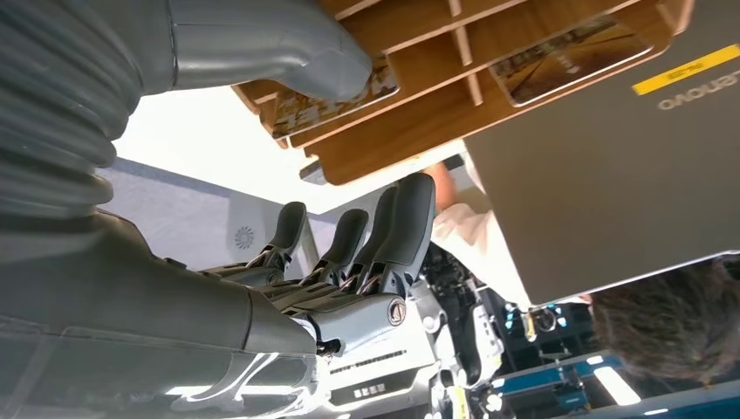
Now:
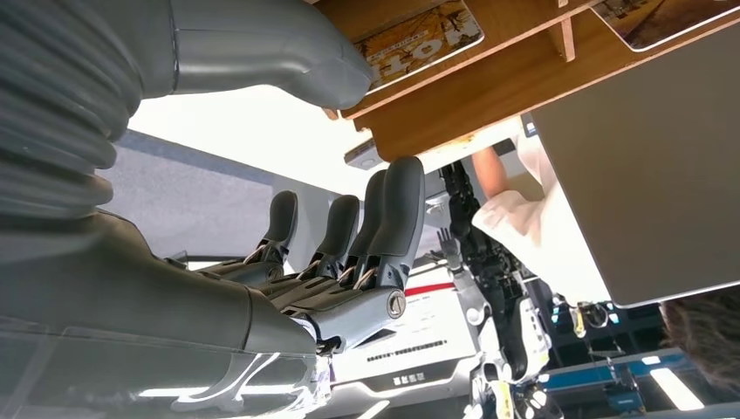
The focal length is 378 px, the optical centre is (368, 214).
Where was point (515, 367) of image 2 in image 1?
[470, 372]
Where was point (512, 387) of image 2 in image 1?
[467, 391]
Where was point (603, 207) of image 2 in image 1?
[522, 221]
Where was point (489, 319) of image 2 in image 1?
[445, 327]
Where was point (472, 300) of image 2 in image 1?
[428, 309]
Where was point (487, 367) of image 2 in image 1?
[443, 373]
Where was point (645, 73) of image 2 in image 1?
[555, 107]
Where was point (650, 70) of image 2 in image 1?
[558, 105]
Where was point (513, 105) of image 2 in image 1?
[432, 140]
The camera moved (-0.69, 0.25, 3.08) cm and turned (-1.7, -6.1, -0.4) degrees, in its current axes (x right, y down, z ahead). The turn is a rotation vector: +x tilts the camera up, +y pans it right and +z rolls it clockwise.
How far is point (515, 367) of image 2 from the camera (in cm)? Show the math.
Match in image 1: (470, 372)
Lens distortion: small
Without the rotation = (470, 372) rotated by (1.7, 6.1, 0.4) degrees = (512, 365)
Parallax in x = 512 - 515 = -3 px, too small to triangulate
Estimated depth ≈ 181.5 cm
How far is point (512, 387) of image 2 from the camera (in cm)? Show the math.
Match in image 1: (467, 391)
Lens distortion: small
Without the rotation = (467, 391) rotated by (1.7, 6.1, 0.4) degrees = (508, 384)
Parallax in x = 508 - 512 = -4 px, too small to triangulate
Estimated depth ≈ 191.7 cm
